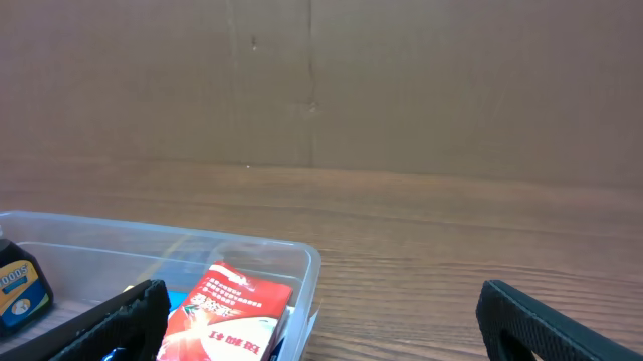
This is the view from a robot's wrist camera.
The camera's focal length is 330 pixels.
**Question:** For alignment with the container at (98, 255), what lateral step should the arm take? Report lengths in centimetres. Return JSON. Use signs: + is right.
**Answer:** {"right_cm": -21.3}

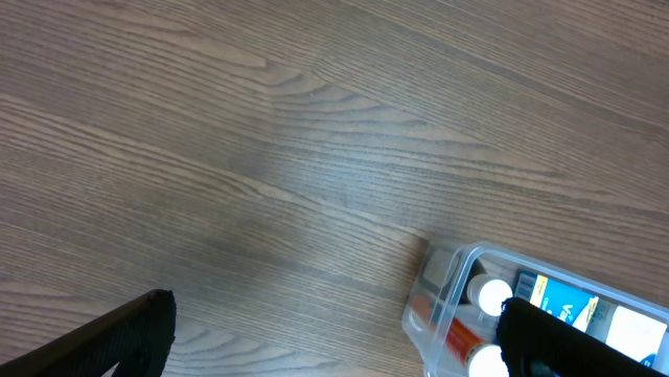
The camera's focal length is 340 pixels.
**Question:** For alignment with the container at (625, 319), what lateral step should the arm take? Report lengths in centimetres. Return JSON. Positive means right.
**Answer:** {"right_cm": 31.5}

